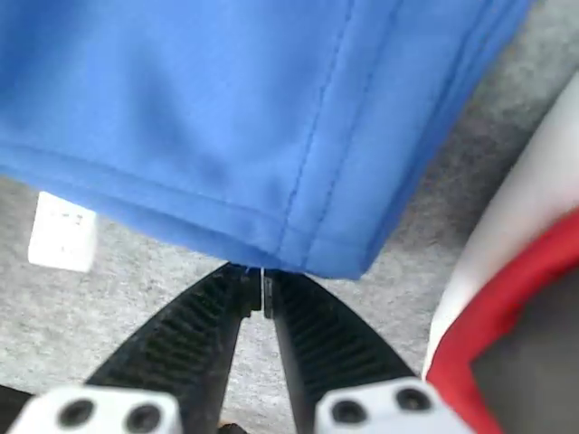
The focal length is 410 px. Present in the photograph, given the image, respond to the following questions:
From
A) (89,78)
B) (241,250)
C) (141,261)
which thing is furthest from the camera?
(141,261)

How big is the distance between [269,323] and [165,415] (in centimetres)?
9.2

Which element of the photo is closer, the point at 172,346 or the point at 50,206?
the point at 172,346

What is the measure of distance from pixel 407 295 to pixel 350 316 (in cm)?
4.7

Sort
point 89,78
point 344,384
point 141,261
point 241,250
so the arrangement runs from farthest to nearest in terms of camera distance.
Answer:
point 141,261 > point 241,250 > point 89,78 > point 344,384

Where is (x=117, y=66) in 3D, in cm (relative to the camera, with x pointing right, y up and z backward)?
(-4.1, 3.6, -10.0)

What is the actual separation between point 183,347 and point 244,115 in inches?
2.23

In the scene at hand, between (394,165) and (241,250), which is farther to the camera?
(241,250)

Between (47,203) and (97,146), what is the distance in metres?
0.04

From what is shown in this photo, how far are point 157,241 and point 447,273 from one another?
3.78 inches

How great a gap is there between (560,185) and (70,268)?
160 millimetres

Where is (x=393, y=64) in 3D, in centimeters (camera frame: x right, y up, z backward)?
(2.3, 3.2, -8.8)

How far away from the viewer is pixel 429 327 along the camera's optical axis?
0.15m

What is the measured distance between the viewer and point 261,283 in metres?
0.12

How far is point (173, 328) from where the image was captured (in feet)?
0.32

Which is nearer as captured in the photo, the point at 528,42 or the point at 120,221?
the point at 528,42

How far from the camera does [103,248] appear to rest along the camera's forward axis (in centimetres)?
14.6

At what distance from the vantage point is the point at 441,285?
0.445 feet

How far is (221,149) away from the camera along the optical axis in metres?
0.11

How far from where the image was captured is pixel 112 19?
0.09 metres

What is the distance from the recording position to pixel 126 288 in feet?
0.53

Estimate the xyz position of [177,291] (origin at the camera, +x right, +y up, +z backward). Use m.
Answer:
(-0.041, -0.030, -0.157)

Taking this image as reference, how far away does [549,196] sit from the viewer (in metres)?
0.10
